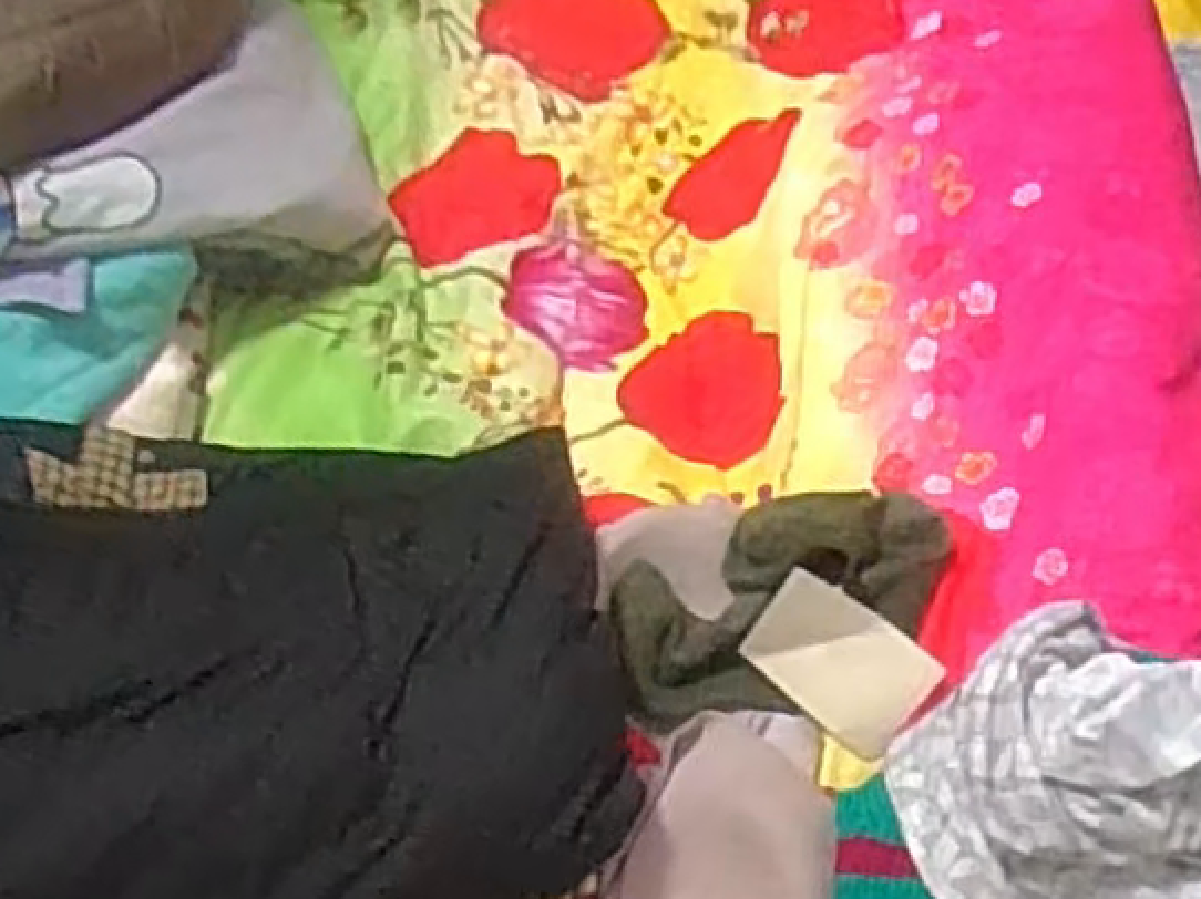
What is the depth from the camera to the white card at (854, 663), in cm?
90.2
